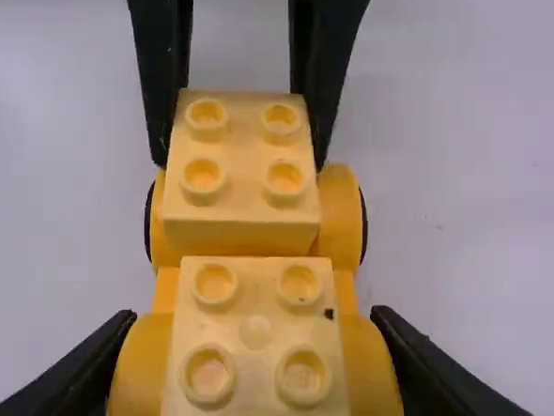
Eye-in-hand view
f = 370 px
In the pointing direction, the distance still to close between the jaws and the raised block seen at (238, 162) is 0.6 centimetres.
Compared with the jaws, the wheels seen at (141, 369) is off to the left.
In the eye-in-hand camera, the up/down gap between the gripper's aim and the raised block seen at (238, 162) is 4.3 centimetres up.
The distance separating the low block seen at (254, 331) from the fingertips is 2.9 centimetres.
For the fingers to line up with the raised block seen at (238, 162), the hand should shift 0.4 centimetres left.
